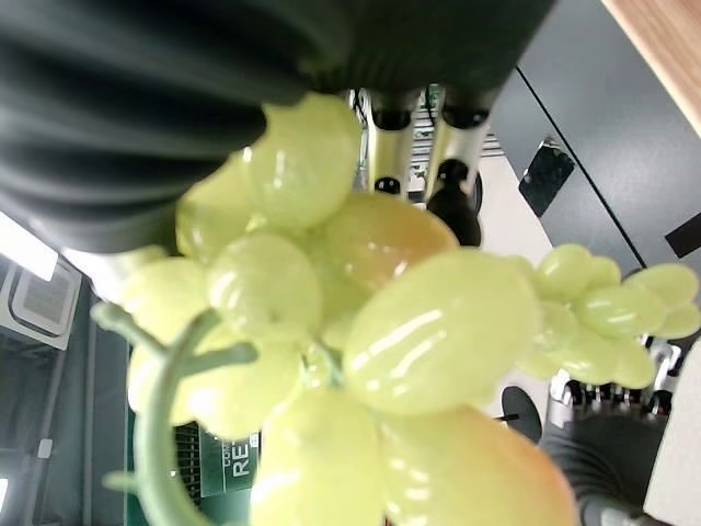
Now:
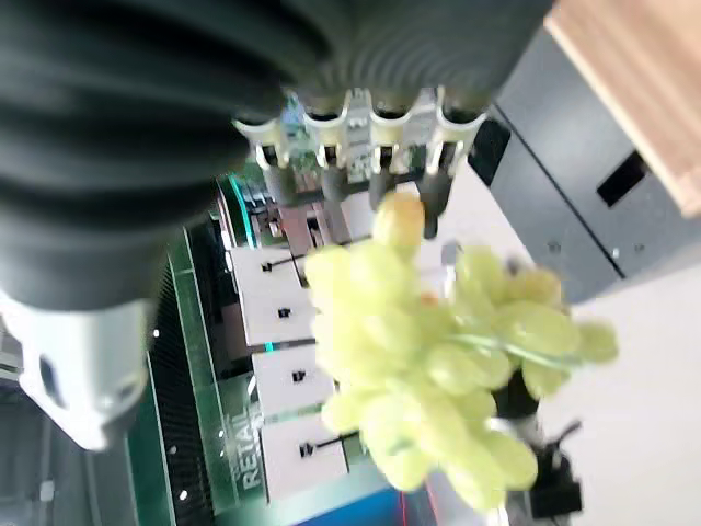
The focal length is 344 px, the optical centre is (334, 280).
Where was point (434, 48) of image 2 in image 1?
on the gripper
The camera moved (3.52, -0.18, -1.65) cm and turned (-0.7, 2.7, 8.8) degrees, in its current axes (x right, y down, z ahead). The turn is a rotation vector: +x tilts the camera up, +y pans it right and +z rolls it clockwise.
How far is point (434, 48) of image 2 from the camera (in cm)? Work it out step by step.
Match in image 1: it moves with the camera, so can't triangulate
Depth ≈ 6.4 cm
